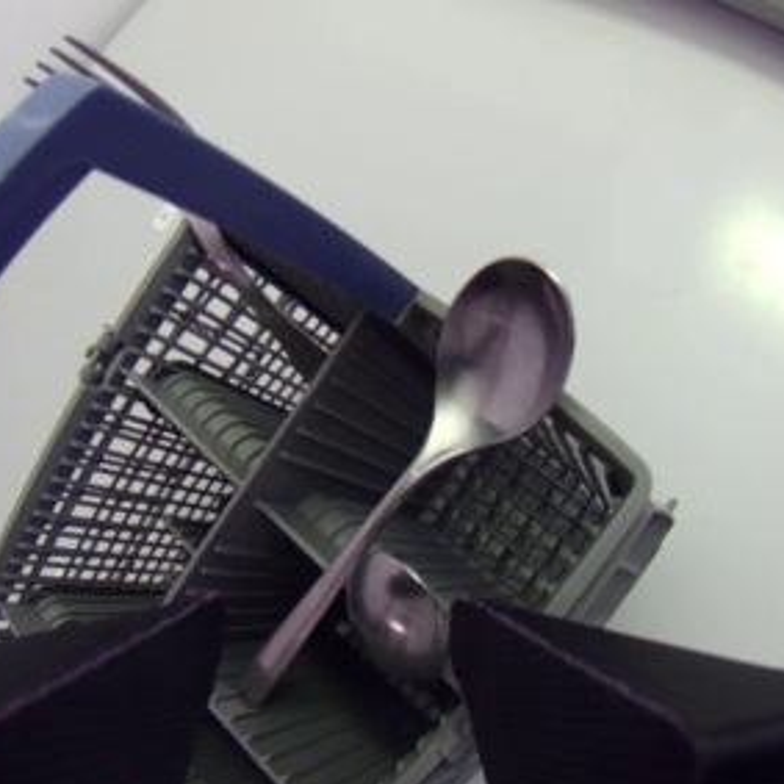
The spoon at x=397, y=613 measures 1.9 cm across.
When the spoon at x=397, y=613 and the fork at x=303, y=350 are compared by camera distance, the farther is the fork.
